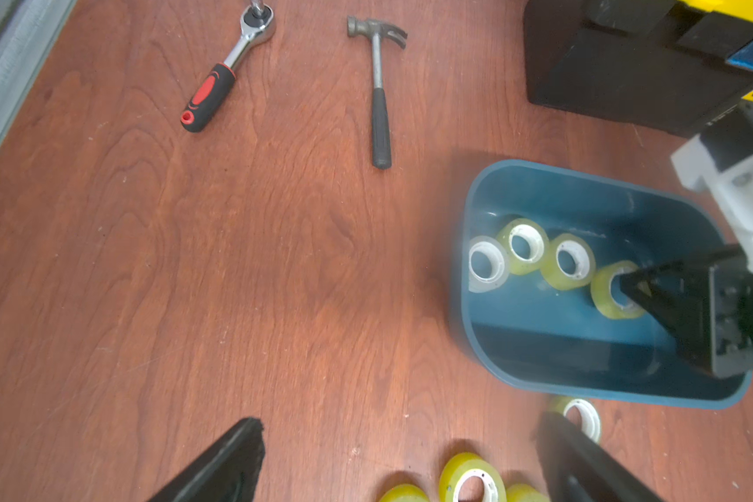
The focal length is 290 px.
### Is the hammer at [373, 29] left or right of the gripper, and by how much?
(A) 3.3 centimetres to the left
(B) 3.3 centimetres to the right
(A)

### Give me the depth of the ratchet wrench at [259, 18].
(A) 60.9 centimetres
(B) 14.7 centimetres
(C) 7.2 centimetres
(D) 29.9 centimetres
(D)

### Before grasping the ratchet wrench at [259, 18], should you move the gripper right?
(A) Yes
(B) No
(B)

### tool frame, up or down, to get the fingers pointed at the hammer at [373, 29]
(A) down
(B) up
(B)

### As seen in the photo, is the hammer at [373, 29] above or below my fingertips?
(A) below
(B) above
(B)

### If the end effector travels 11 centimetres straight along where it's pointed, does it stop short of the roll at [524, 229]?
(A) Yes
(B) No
(A)

